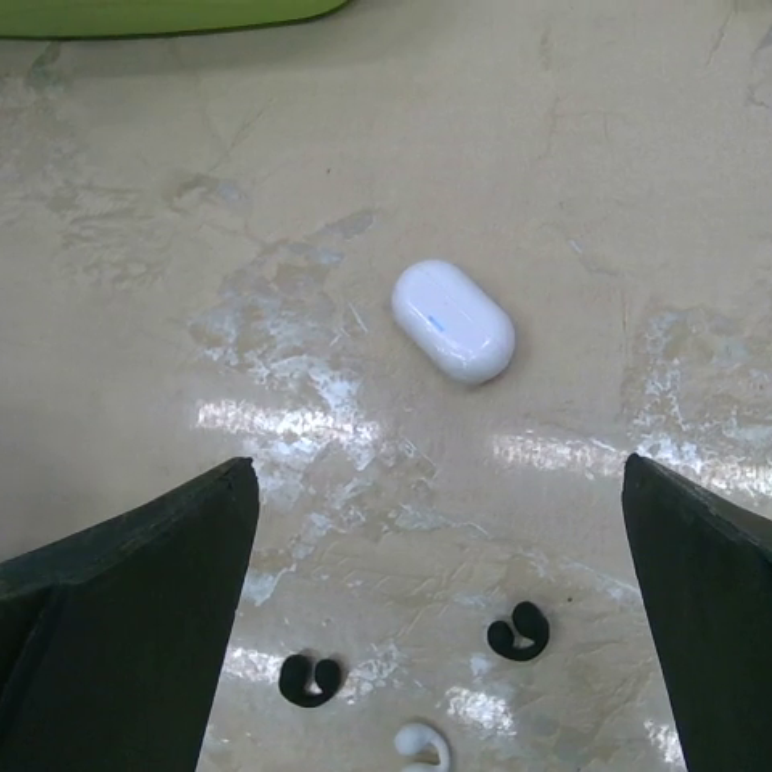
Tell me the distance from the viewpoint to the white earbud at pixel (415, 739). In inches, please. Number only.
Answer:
10.6
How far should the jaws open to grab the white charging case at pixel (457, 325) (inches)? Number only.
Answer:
1.5
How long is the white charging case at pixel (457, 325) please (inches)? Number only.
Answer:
2.6
